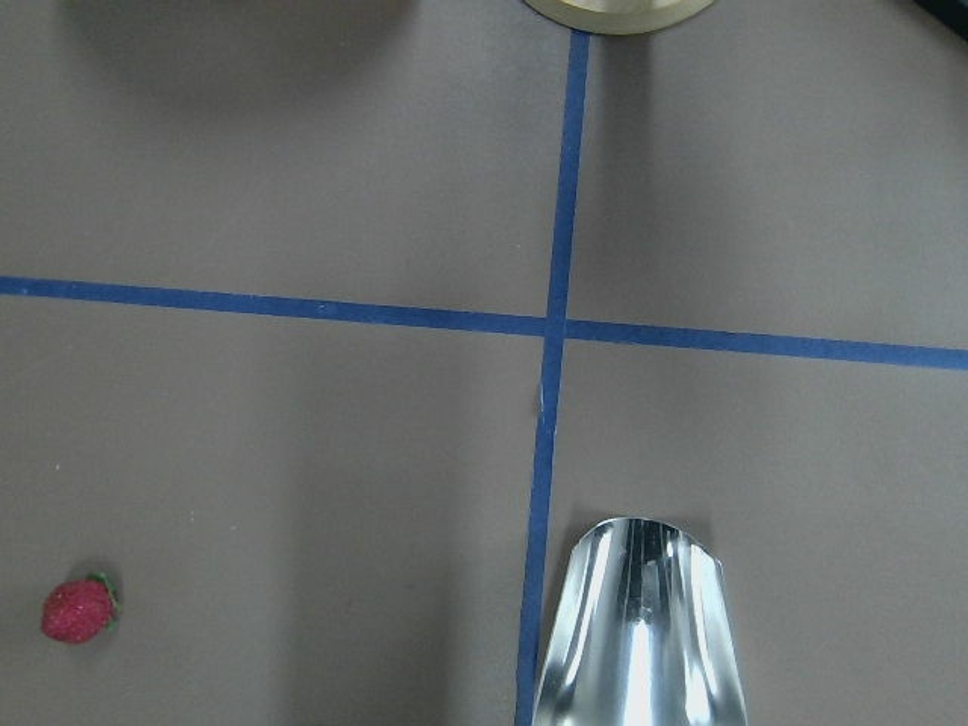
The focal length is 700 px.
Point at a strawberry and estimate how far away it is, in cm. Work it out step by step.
Pixel: (82, 608)
Edge pixels: (65, 583), (91, 635)
Apparent span = sqrt((91 - 65)^2 + (635 - 583)^2) = 58 px
Physical span ≈ 2.9 cm
Depth = focal length * physical span / apparent span = 700 * 2.9 / 58 = 35.0 cm
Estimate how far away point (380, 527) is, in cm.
35.9
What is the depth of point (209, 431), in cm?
36.7
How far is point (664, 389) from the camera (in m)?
0.354
